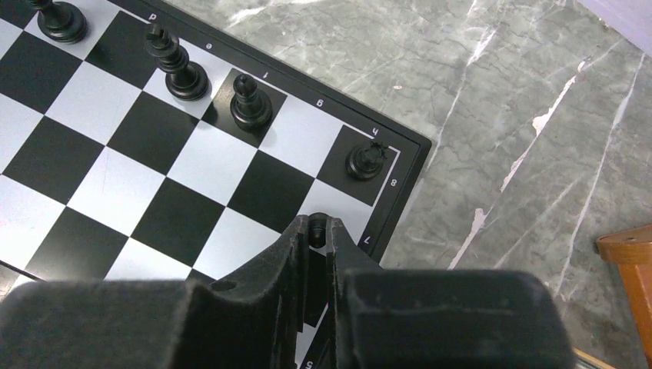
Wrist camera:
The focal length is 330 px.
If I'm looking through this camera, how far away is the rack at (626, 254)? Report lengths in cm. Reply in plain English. The distance between the lens and the rack at (626, 254) is 16.8 centimetres.
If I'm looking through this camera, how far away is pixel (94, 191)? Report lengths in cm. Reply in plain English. The distance between the lens and pixel (94, 191) is 15.2 centimetres.
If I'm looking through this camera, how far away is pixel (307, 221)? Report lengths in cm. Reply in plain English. The distance between the lens and pixel (307, 221) is 13.4 centimetres.
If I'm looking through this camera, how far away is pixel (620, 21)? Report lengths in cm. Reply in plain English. The distance between the lens and pixel (620, 21) is 21.9 centimetres.
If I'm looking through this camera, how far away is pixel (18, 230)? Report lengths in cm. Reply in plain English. The distance between the lens and pixel (18, 230) is 14.6 centimetres.
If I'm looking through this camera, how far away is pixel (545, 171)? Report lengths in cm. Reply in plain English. The distance between the lens and pixel (545, 171) is 19.9 centimetres.
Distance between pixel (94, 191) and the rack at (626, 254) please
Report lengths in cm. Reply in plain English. A string stretched from pixel (94, 191) to the rack at (626, 254) would measure 26.2 centimetres.
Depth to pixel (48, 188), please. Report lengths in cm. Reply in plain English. The depth at pixel (48, 188) is 15.0 centimetres.
